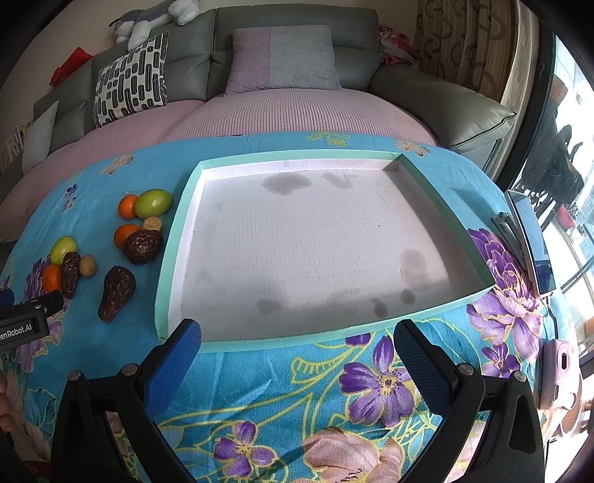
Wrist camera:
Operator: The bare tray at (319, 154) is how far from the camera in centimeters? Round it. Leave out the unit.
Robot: 28
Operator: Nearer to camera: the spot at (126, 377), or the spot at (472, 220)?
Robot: spot at (126, 377)
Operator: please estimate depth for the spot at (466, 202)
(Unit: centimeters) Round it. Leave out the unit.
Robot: 27
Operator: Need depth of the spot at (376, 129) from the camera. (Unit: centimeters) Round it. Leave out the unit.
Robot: 44
